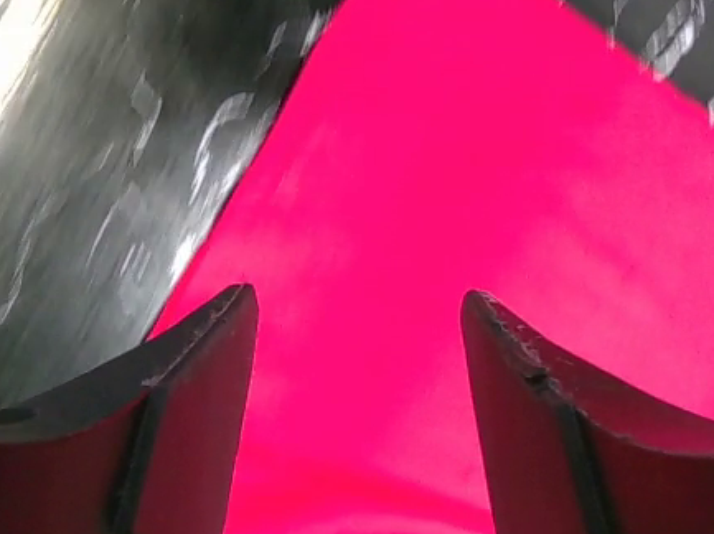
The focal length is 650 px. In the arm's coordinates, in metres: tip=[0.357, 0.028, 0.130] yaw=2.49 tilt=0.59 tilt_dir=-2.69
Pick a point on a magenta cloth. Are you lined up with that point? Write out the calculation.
Magenta cloth: at (465, 140)
Where the gripper would land: (276, 176)
Gap right in the picture ≈ 0.080 m
Gap up in the picture ≈ 0.011 m
Picture right, in the arm's axes = (cos(yaw), sin(yaw)) = (cos(2.49), sin(2.49)) = (-0.795, 0.606)
Picture up, in the arm's axes = (-sin(yaw), cos(yaw)) = (-0.606, -0.795)
Move = gap right · picture right + gap up · picture up = 0.080 · (-0.795, 0.606) + 0.011 · (-0.606, -0.795) = (-0.070, 0.040) m
New position = tip + move = (0.357, 0.028) + (-0.070, 0.040) = (0.287, 0.068) m
Length of the move = √((-0.070)² + 0.040²) = 0.081 m
Lined up (within 0.02 m)? 0.081 ≥ 0.02, so no
